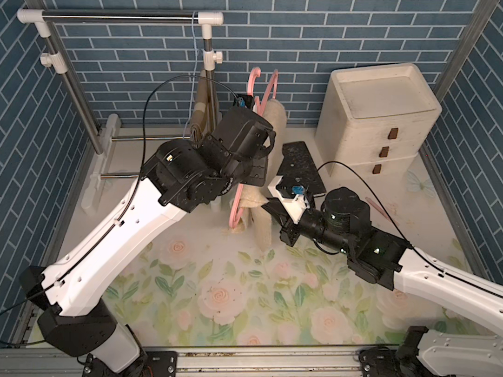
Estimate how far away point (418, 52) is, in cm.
104.9
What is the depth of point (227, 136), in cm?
44.4
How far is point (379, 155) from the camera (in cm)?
101.3
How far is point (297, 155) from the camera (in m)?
1.124
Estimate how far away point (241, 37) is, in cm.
100.1
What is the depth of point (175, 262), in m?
0.914
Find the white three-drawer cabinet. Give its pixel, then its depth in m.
(373, 121), 0.909 m
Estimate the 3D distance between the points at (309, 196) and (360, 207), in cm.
13.4
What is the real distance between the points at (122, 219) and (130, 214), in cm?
1.1
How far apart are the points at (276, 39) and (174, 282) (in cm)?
73.3
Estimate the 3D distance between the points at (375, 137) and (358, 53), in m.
0.276
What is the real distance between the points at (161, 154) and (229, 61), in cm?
70.8
